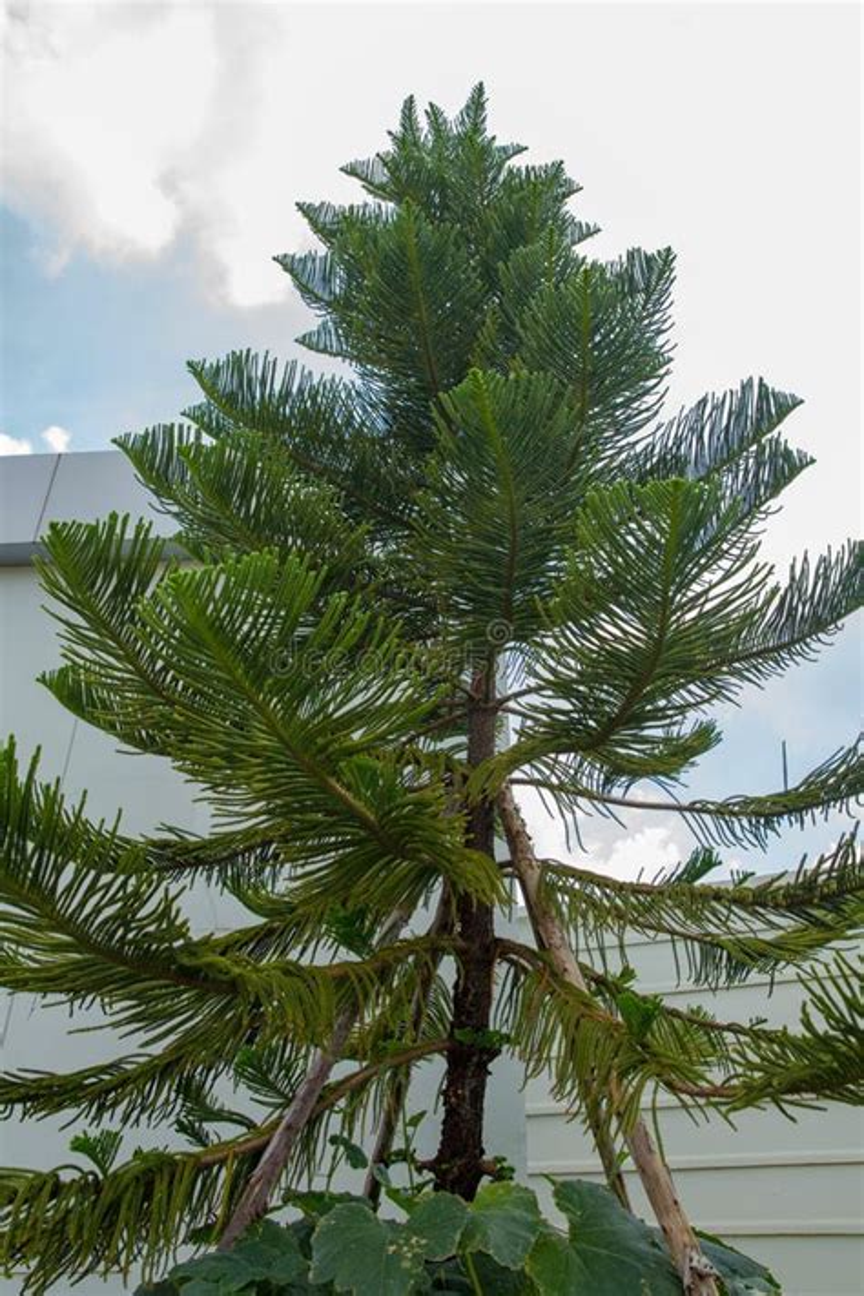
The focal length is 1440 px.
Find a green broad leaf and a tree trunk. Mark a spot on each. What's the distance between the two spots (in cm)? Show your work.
Green broad leaf: pixel (502, 1224), depth ≈ 388.3 cm
Tree trunk: pixel (469, 996), depth ≈ 482.1 cm
Gap in the image plane ≈ 39.2 cm
Depth gap = 482.1 − 388.3 = 93.8 cm
Distance = √(gap in the image plane² + depth gap²) = √(39.2² + 93.8²) = 101.7 cm
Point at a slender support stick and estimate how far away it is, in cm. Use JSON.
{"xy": [296, 1114], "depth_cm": 444.9}
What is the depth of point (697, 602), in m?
4.45
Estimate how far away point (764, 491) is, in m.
5.80
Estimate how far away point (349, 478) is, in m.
6.08
